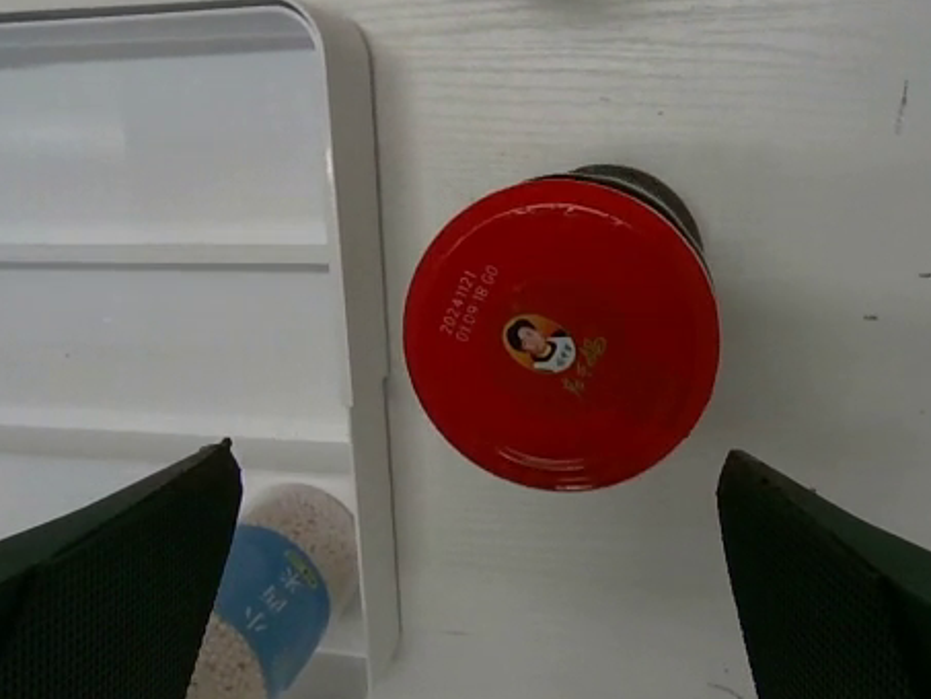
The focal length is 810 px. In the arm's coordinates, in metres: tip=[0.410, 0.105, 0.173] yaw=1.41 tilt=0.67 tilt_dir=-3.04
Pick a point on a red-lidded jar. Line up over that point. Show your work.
Red-lidded jar: at (562, 321)
Going straight down, the gripper lands at: (503, 427)
Gap right in the picture ~ 0.012 m
Gap up in the picture ~ 0.024 m
Picture right, in the arm's axes = (cos(yaw), sin(yaw)) = (cos(1.41), sin(1.41)) = (0.160, 0.987)
Picture up, in the arm's axes = (-sin(yaw), cos(yaw)) = (-0.987, 0.160)
Move = gap right * picture right + gap up * picture up = 0.012 * (0.160, 0.987) + 0.024 * (-0.987, 0.160) = (-0.022, 0.016) m
Target = tip + move = (0.410, 0.105) + (-0.022, 0.016) = (0.388, 0.121) m
Length of the move = sqrt((-0.022)**2 + 0.016**2) = 0.027 m
Lined up before the move (within 0.02 m)? 0.027 >= 0.02, so no
